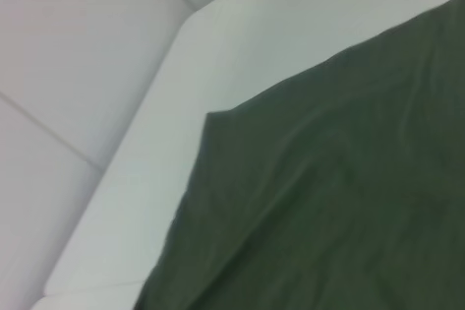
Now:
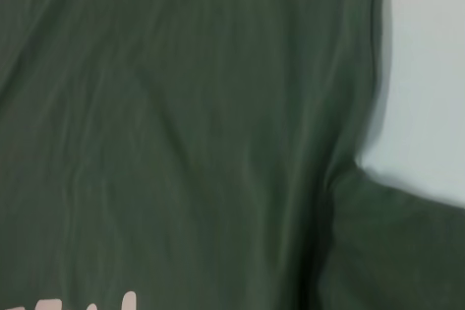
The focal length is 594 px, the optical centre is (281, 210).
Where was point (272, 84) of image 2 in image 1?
out of view
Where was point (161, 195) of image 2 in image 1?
out of view
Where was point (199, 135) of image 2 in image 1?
out of view
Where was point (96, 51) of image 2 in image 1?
[331, 246]
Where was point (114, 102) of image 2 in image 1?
[348, 303]
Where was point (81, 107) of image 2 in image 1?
[309, 300]
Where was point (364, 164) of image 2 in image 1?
out of view
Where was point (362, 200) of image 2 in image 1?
out of view
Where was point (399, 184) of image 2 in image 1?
out of view
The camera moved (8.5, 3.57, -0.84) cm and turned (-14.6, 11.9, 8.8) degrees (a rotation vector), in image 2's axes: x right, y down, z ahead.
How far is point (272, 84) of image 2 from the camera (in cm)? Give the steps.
Same point in image 1: out of view, so can't triangulate
Depth by eye ~ 37.0 cm
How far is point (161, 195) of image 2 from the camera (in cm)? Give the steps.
Same point in image 1: out of view, so can't triangulate
Depth by eye ~ 39.8 cm
